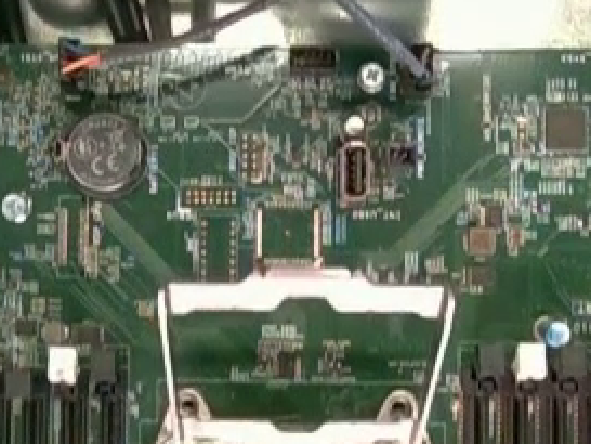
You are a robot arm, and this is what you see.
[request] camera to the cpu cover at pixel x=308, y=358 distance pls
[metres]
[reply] 0.225 metres
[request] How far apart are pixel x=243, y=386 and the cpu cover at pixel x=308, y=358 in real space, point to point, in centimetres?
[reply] 1.9 centimetres
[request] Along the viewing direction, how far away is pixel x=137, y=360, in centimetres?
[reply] 22.4 centimetres
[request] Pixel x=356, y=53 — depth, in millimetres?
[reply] 232 millimetres
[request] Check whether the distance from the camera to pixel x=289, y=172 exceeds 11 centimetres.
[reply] yes
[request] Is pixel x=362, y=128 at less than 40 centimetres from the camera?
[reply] yes
